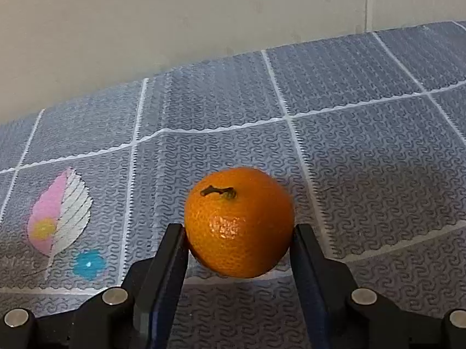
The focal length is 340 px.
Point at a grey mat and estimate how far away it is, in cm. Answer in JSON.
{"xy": [383, 144], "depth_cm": 18.5}
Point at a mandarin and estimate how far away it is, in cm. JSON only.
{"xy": [240, 223], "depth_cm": 10.4}
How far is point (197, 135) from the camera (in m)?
0.214
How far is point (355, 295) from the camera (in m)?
0.075
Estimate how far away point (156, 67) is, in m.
0.286
